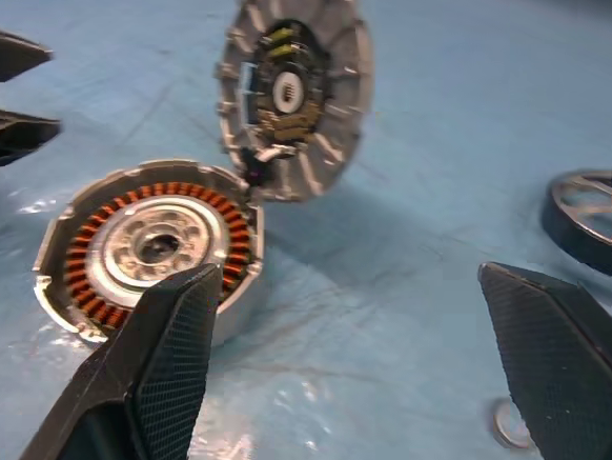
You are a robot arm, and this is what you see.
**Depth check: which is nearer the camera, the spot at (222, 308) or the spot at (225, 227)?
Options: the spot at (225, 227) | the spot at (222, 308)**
the spot at (222, 308)

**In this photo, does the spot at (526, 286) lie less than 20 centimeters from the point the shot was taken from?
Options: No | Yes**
Yes

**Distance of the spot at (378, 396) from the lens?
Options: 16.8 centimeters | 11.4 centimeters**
16.8 centimeters

